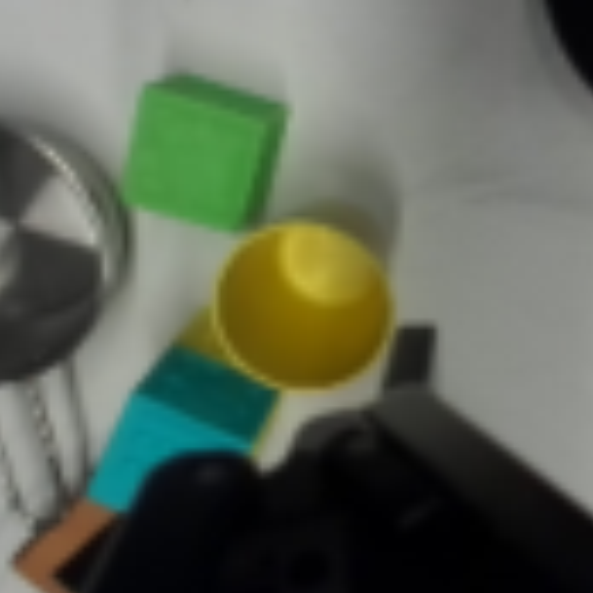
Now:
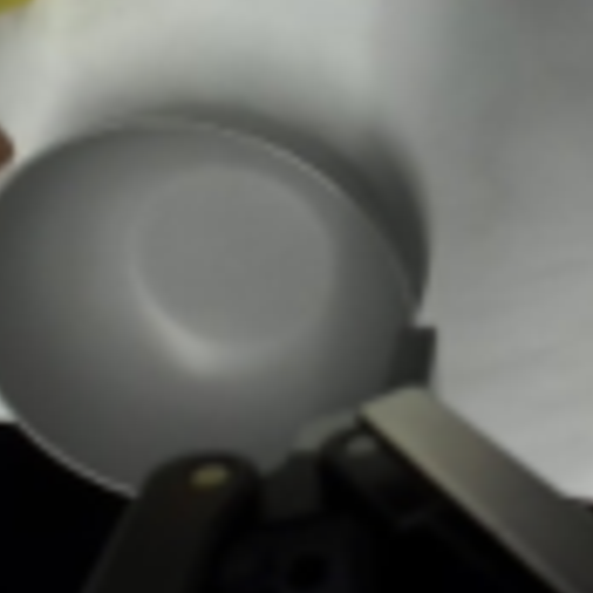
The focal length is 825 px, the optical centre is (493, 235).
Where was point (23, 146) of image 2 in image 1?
hidden
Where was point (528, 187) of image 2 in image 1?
out of view
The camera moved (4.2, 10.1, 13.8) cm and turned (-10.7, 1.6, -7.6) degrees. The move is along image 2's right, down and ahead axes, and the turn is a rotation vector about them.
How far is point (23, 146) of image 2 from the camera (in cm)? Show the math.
Same point in image 1: hidden, so can't triangulate
Estimated depth ≈ 36.0 cm
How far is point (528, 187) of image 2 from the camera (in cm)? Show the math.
Same point in image 1: out of view, so can't triangulate
Estimated depth ≈ 37.0 cm
